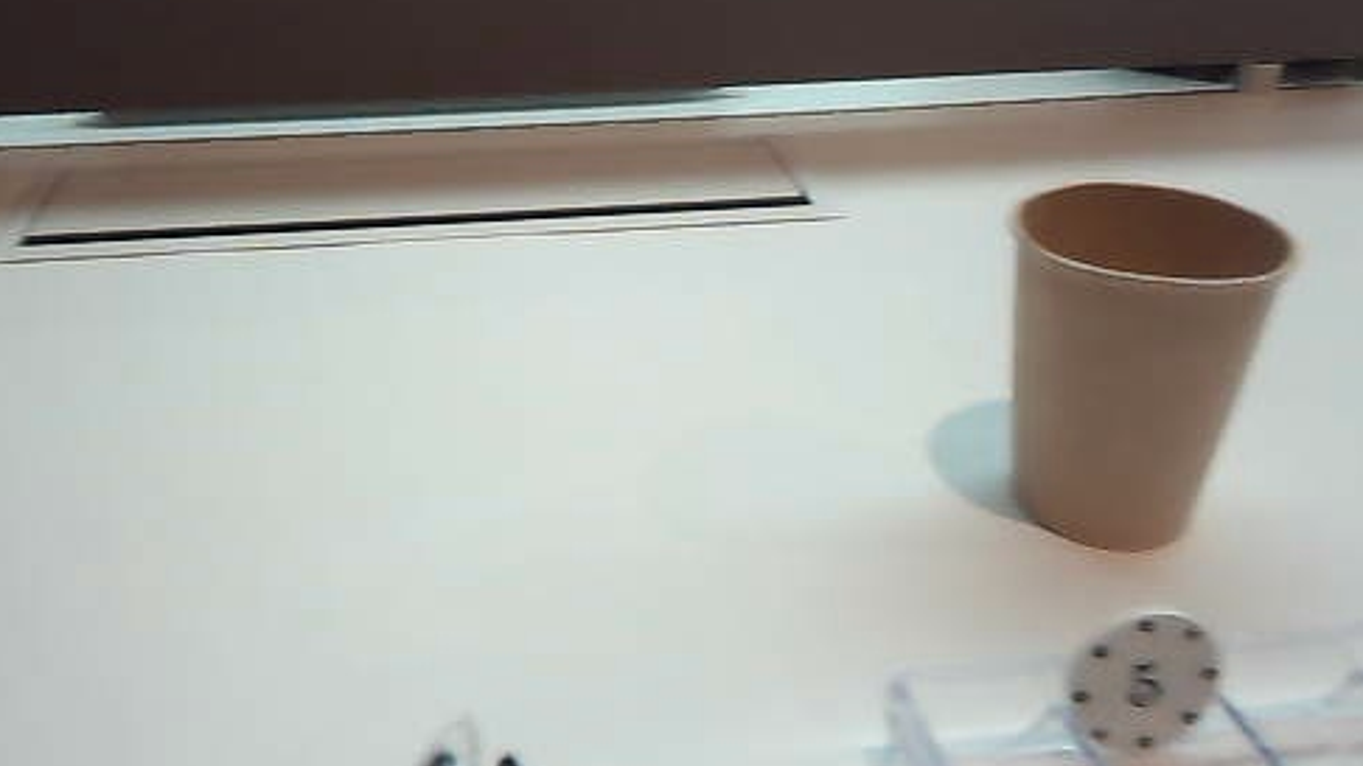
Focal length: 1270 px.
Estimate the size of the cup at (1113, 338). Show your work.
Actual span ≈ 10.8 cm
Edge pixels: (1039, 524), (1174, 188)
Apparent span = √((1174 - 1039)² + (524 - 188)²) = 362 px
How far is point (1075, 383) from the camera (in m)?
0.350
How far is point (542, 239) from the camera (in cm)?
57.7
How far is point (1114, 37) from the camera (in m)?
0.726
